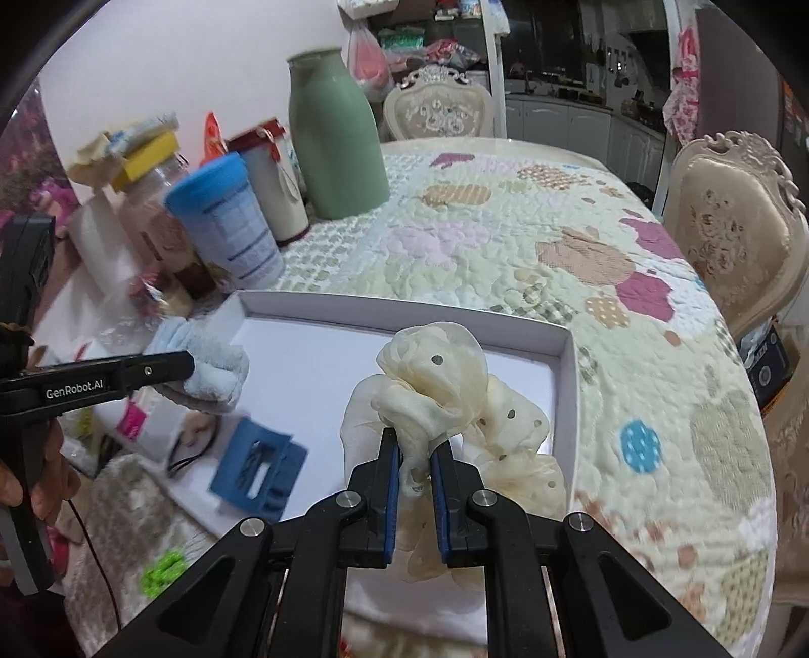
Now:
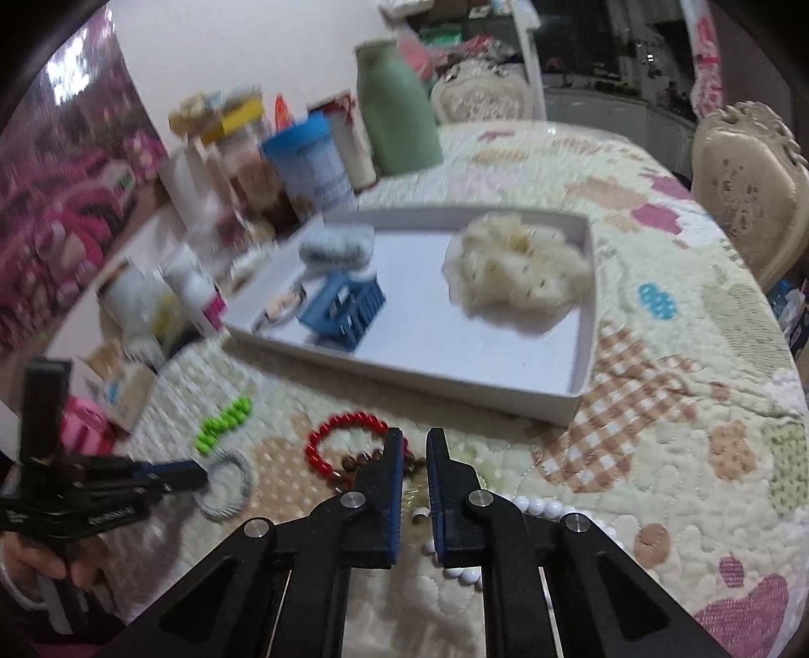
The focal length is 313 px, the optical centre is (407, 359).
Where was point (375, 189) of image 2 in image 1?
[306, 242]
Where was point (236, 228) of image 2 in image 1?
[149, 301]
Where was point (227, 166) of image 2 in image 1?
[137, 218]
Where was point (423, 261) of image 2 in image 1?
[353, 386]
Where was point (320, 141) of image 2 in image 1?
[233, 196]
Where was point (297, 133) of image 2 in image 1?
[204, 187]
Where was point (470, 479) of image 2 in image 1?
on the gripper
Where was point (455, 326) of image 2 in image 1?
hidden
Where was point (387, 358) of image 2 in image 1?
hidden
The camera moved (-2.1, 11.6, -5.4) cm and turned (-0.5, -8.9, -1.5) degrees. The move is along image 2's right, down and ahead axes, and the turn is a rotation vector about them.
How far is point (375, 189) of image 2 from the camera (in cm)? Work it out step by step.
Same point in image 1: (306, 242)
Lens distortion: too large to triangulate
Depth by eye ≈ 48.7 cm
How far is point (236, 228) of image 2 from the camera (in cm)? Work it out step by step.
Same point in image 1: (149, 301)
Lens distortion: too large to triangulate
Depth by eye ≈ 40.0 cm
